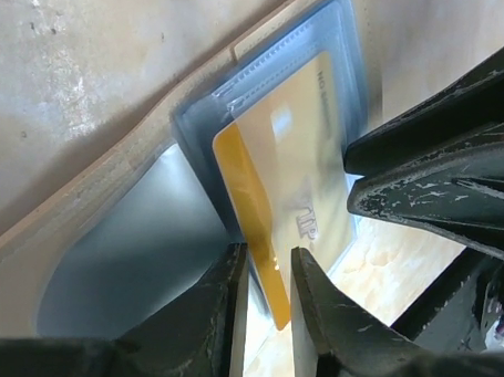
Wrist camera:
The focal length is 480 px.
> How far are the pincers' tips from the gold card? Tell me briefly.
It's 3.3cm.
